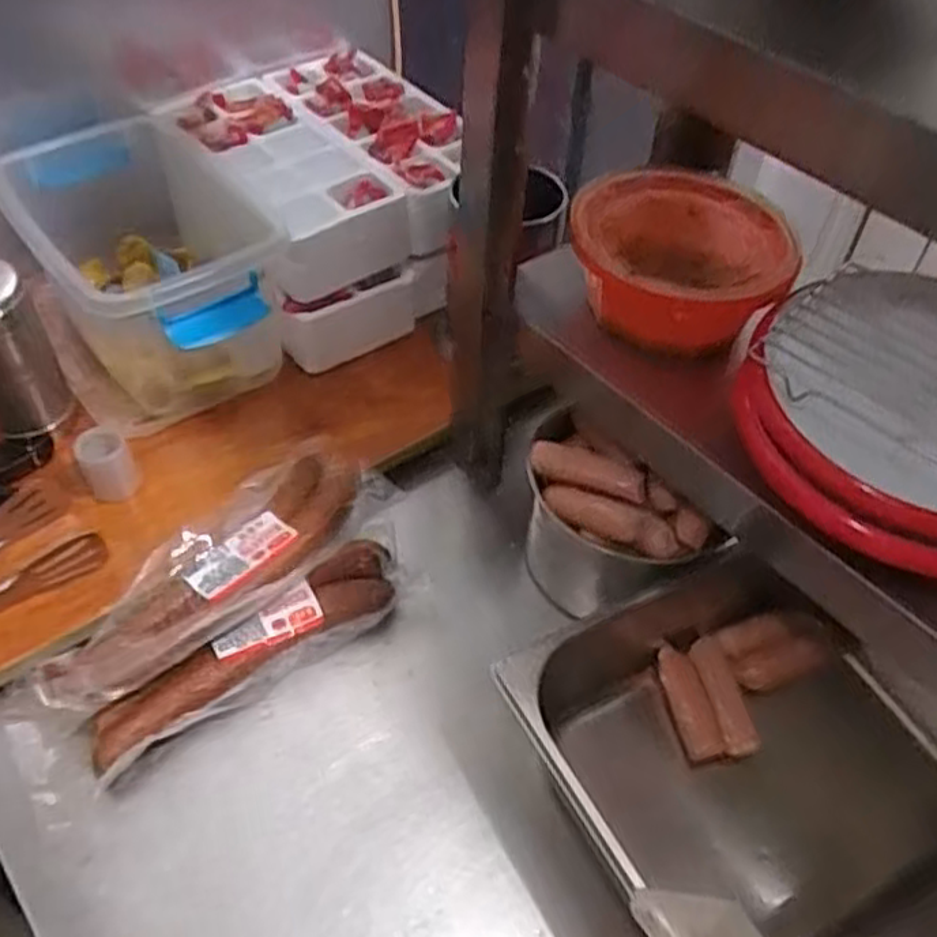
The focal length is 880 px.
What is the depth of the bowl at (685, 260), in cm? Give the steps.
Endpoints: (575, 254), (802, 254)
Physical span ≈ 16.6 cm
Span in pixels = 802 − 575 = 227 px
Distance = focal length × physical span / span in pixels = 880 × 16.6 / 227 = 64.4 cm
